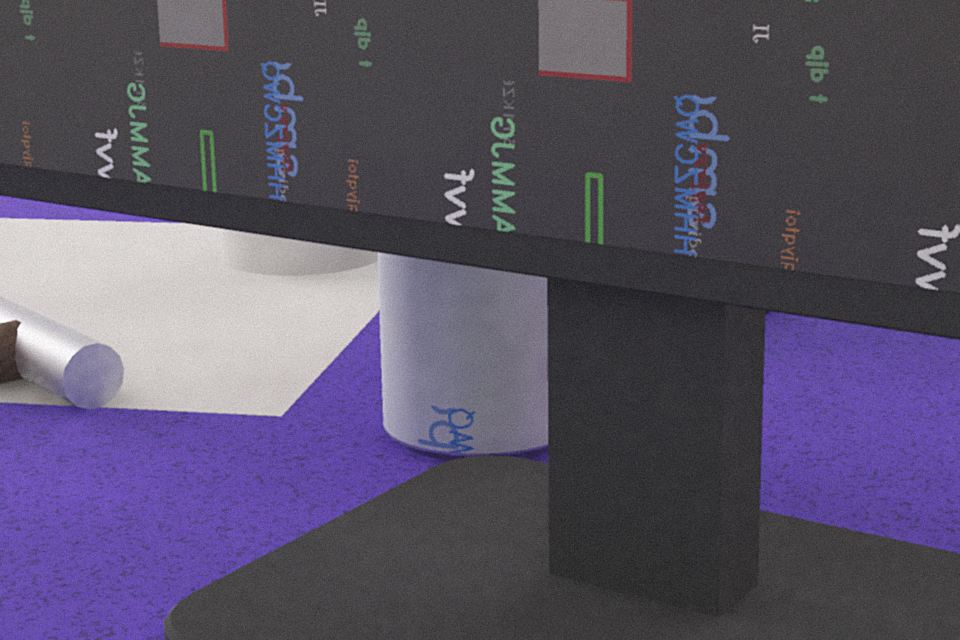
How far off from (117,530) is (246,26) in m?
0.17

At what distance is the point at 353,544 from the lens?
538 millimetres

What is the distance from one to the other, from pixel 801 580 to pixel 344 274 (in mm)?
433

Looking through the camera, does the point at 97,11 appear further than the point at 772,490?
No

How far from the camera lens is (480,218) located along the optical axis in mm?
485

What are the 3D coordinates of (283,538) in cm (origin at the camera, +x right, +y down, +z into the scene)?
(-6.4, 7.1, 56.9)

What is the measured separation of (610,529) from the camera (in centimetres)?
49.8

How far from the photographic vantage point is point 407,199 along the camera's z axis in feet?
1.63

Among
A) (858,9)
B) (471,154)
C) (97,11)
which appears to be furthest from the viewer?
(97,11)

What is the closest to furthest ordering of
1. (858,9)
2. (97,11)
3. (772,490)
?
1. (858,9)
2. (97,11)
3. (772,490)

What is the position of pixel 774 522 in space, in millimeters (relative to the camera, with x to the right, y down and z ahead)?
(92, 63, 549)

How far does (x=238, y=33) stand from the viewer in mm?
519

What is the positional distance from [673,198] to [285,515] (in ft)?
0.67

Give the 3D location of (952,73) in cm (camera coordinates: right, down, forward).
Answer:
(10.8, -5.6, 40.1)

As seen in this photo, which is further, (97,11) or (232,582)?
(97,11)

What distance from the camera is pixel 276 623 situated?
486 millimetres

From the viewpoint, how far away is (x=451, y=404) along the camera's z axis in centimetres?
62.4

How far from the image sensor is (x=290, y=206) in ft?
1.72

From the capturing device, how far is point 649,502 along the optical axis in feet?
1.60

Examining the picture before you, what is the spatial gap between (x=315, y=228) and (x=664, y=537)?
137 millimetres

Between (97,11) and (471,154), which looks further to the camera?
(97,11)

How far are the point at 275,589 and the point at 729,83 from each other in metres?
0.20

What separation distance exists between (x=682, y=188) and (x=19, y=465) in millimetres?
302
